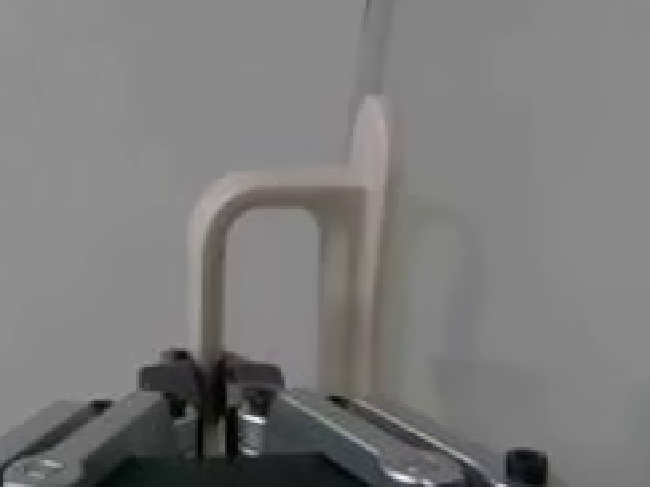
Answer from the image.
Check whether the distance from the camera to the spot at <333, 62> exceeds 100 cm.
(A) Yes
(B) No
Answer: B
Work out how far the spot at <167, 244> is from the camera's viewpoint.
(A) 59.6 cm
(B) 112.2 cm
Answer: A
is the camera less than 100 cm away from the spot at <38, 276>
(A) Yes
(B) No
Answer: A
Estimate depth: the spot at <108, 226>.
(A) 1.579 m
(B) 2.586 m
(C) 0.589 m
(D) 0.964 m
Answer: C
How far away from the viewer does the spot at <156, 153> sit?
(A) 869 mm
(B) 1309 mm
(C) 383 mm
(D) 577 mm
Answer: D
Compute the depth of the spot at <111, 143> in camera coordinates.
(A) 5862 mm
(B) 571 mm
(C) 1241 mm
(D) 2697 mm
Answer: B
